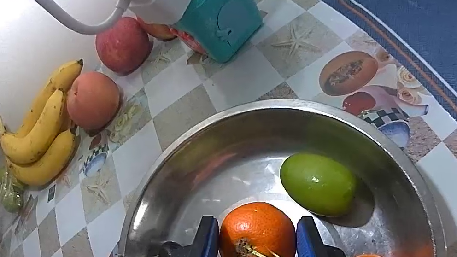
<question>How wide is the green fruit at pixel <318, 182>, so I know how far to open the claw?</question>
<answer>About 3.5 cm</answer>
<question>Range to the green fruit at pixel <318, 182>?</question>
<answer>About 17.0 cm</answer>
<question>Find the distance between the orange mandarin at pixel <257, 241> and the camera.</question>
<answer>About 11.5 cm</answer>
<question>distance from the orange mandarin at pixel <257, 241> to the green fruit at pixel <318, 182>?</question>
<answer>About 6.9 cm</answer>
